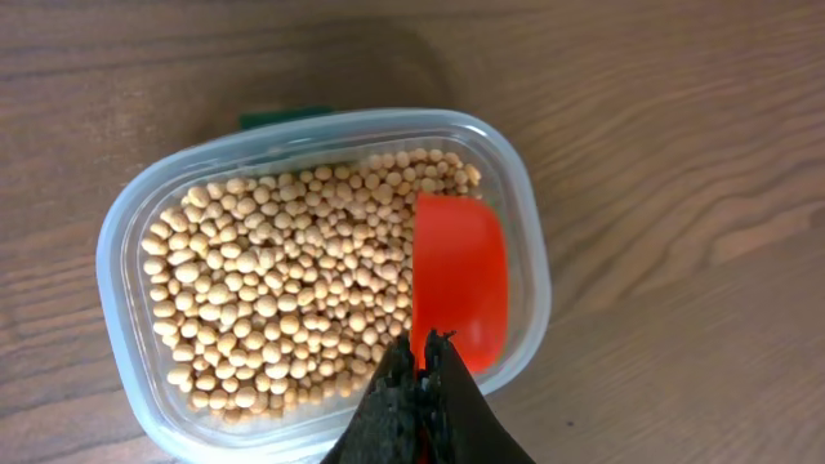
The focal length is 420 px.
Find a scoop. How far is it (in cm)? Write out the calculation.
Pixel: (459, 250)
Edges: (413, 281), (507, 284)
Size in pixels = √((507 - 413)² + (284 - 281)²) = 94 px
True size ≈ 3.0 cm
Depth = focal length · true size / size in pixels = 420 · 3.0 / 94 = 13.4 cm
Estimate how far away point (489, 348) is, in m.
0.128
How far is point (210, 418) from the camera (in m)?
0.150
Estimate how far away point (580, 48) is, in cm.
26.3
